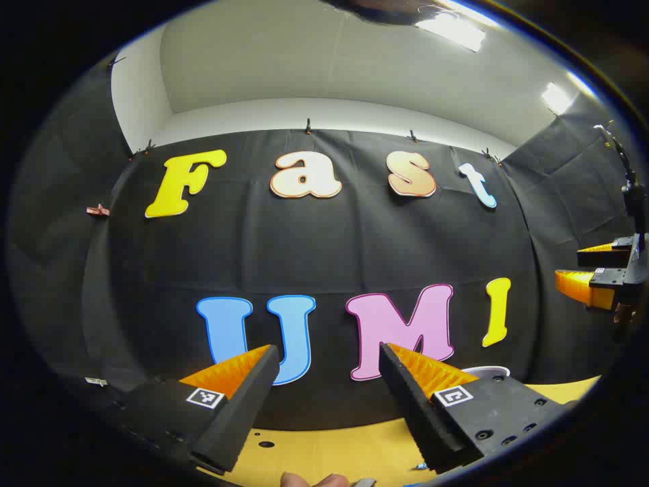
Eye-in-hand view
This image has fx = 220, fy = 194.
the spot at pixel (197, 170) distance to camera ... 23 in
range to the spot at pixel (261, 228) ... 21 in
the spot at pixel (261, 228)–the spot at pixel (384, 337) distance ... 17 in
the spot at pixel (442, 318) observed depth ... 20 in
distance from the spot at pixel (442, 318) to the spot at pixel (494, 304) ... 10 in
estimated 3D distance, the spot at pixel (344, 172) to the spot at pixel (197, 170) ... 19 in
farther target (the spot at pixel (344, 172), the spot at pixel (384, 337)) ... The spot at pixel (344, 172)
